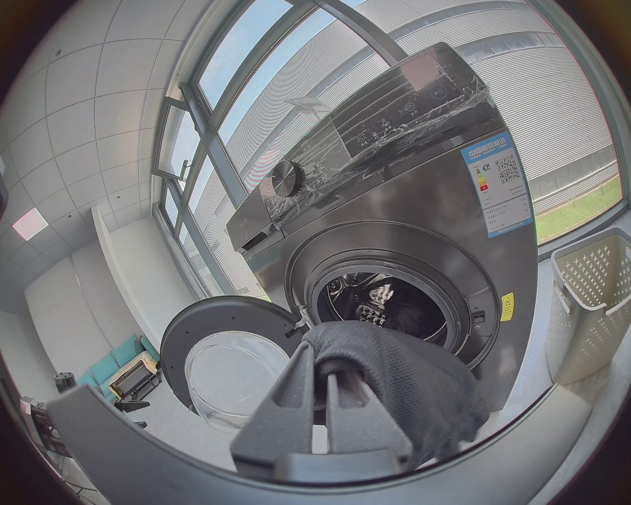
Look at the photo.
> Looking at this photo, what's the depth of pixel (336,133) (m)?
roughly 0.196 m
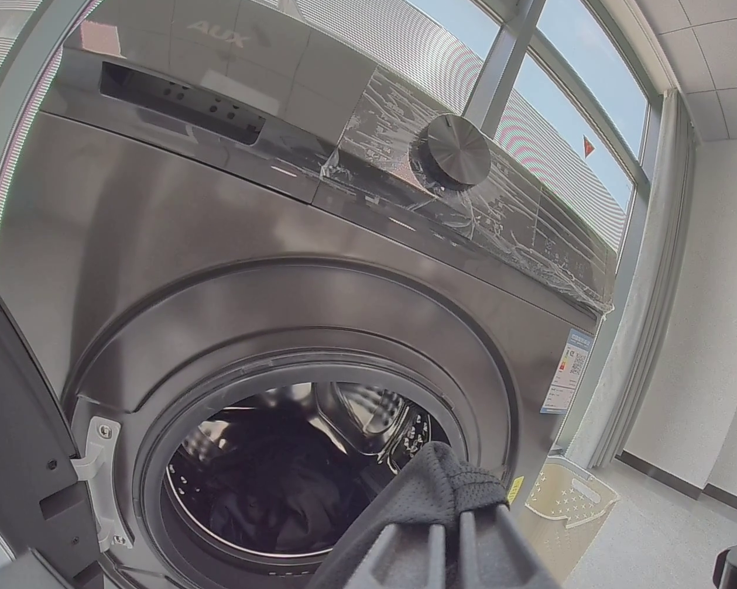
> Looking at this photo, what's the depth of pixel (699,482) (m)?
roughly 0.996 m
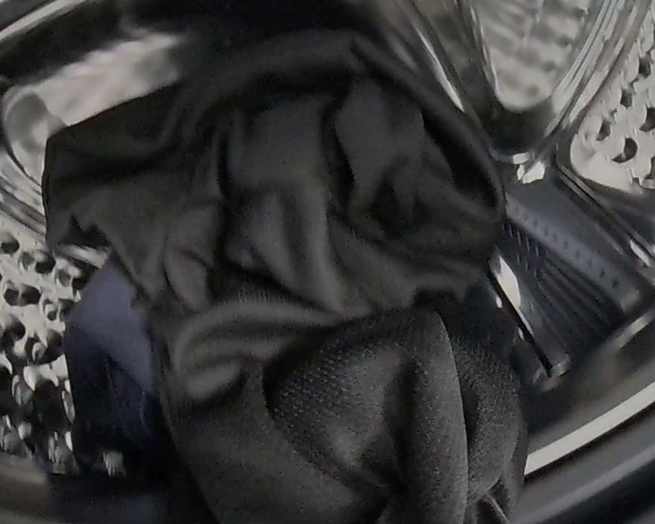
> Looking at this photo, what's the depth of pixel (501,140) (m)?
roughly 0.275 m
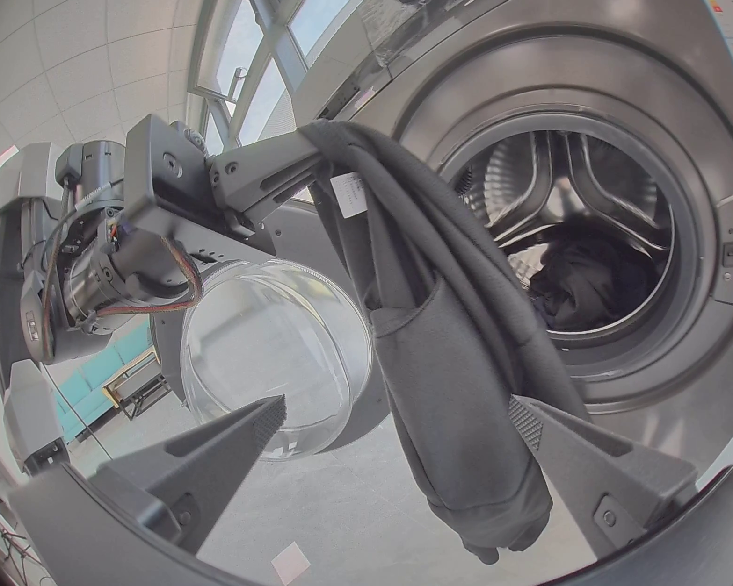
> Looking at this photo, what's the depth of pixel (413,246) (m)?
roughly 0.109 m
